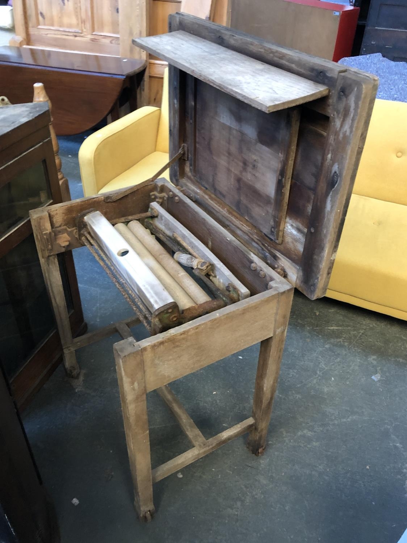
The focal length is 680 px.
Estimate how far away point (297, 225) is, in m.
2.274
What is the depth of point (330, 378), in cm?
312.5
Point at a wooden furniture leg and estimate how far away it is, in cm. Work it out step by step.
Pixel: (136, 422)
Opposite edges: (126, 339), (146, 521)
Apparent span = √((146 − 126)² + (521 − 339)²) = 183 px
Real span ≈ 58.0 cm
Depth = focal length × real span / apparent span = 680 × 58.0 / 183 = 215.5 cm
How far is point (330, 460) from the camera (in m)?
2.747
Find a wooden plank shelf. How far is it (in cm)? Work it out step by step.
Pixel: (233, 71)
Opposite edges: (133, 40), (321, 97)
Apparent span = √((321 − 133)² + (97 − 40)²) = 196 px
Real span ≈ 59.4 cm
Depth = focal length × real span / apparent span = 680 × 59.4 / 196 = 206.1 cm
